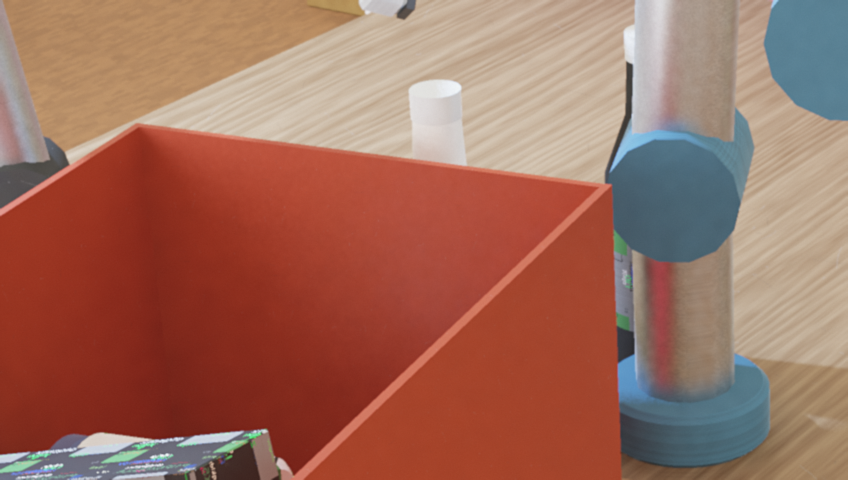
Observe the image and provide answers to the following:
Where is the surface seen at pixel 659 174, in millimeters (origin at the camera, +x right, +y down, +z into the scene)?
(134, -37, 1384)

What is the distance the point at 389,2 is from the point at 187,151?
0.163 metres

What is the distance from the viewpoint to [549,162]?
1909 millimetres

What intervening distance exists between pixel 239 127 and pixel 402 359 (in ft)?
2.183

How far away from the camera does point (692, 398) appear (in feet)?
4.765

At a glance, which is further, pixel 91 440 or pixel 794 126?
pixel 794 126

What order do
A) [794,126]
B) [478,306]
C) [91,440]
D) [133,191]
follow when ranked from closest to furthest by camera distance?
[478,306]
[91,440]
[133,191]
[794,126]

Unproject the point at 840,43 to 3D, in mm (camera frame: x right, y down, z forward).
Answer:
(193, -91, 1127)

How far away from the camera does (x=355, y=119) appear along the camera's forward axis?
2022 millimetres

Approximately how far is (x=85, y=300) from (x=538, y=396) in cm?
29.6

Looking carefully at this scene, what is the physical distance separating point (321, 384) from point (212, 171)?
0.141m

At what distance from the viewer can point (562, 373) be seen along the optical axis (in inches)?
49.66

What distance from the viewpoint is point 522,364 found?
121.2cm

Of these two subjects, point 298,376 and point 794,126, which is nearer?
point 298,376

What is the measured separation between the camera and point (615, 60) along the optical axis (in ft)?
6.938

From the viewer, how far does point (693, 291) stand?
1.425 meters

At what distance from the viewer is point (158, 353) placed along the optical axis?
57.66 inches

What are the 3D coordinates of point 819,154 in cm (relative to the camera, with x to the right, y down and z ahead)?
(30.8, -6.7, 189.0)

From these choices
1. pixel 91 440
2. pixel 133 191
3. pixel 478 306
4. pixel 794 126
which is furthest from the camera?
pixel 794 126

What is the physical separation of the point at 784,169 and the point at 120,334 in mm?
644

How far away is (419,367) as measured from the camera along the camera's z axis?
3.630 feet

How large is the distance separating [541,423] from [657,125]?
22.6cm
